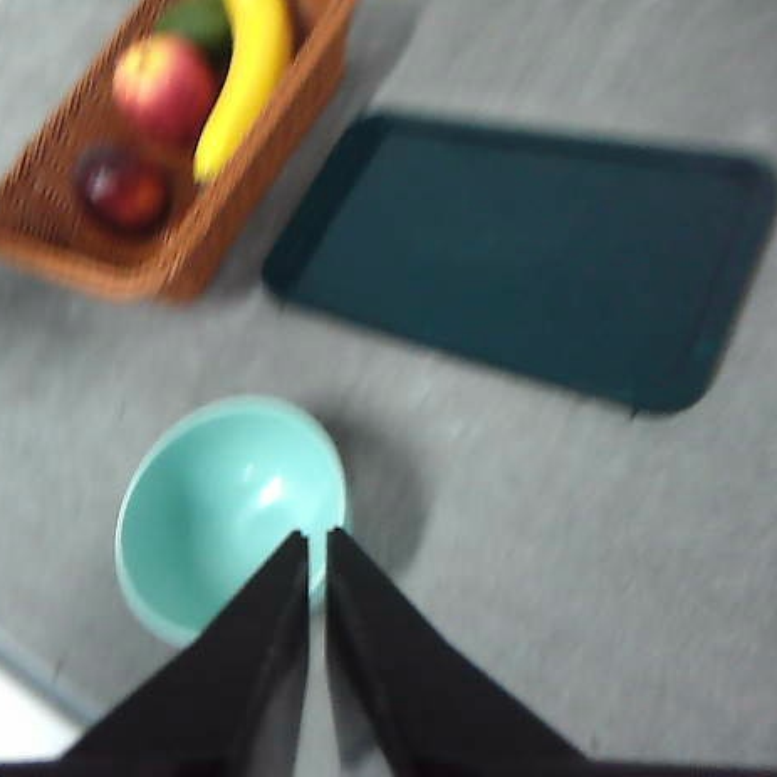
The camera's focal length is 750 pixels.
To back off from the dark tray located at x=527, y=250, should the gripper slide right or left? Left.
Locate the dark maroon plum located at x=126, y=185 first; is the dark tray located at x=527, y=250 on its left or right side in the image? Right.
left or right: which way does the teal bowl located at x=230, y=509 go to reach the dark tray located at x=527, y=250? Right.
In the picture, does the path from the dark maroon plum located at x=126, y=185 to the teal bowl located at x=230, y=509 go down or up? Down.
